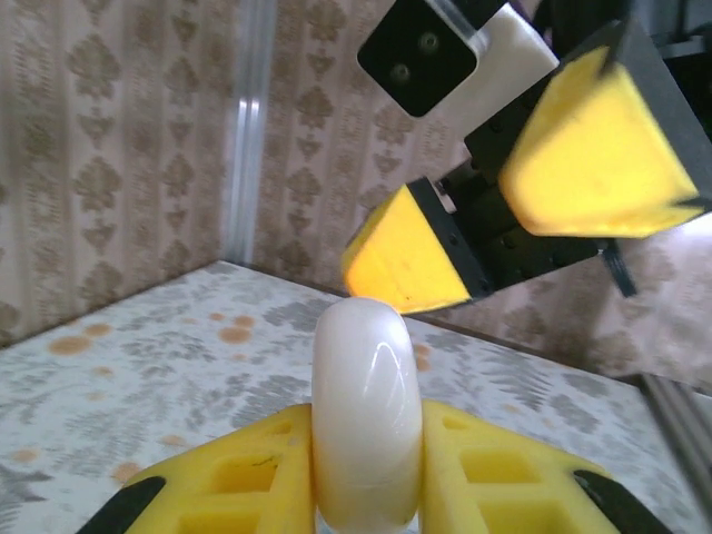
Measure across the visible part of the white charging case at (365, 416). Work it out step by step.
Real size ≈ 1.9 cm
Opposite edges: (312, 416), (422, 416)
Apparent size = 422 - 312 = 110 px
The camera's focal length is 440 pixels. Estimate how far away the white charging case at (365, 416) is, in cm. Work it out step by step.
Distance from the camera = focal length * real size / apparent size = 440 * 1.9 / 110 = 7.6 cm
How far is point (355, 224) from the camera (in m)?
0.760
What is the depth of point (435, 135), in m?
0.677
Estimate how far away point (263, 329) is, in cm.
59.2
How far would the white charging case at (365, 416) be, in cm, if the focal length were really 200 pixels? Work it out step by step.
Distance from the camera = focal length * real size / apparent size = 200 * 1.9 / 110 = 3.5 cm
